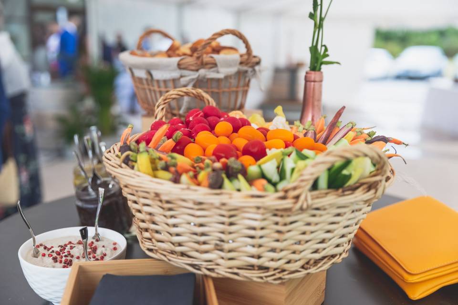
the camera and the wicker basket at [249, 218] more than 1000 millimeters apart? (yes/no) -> No.
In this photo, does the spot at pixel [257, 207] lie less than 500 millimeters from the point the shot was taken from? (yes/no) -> No.
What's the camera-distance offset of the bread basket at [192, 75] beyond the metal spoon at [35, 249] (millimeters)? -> 346 millimeters.
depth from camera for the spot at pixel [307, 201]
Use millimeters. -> 832 millimeters.
